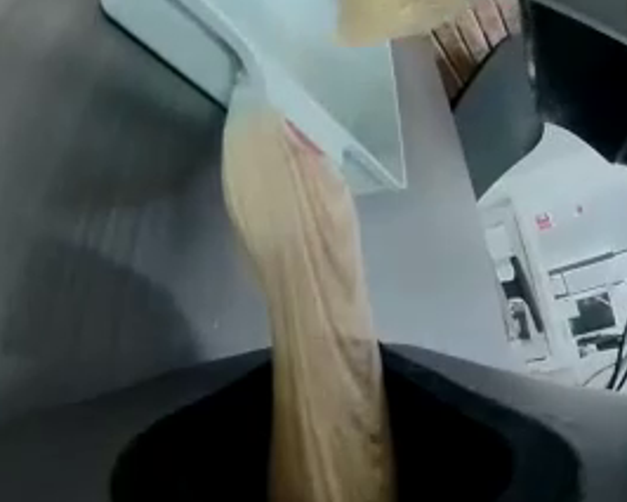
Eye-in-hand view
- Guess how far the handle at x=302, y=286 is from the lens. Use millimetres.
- 84 millimetres
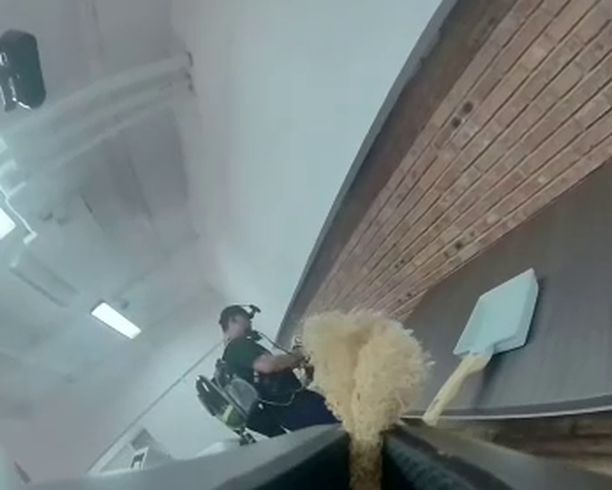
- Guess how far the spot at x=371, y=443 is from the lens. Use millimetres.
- 82 millimetres
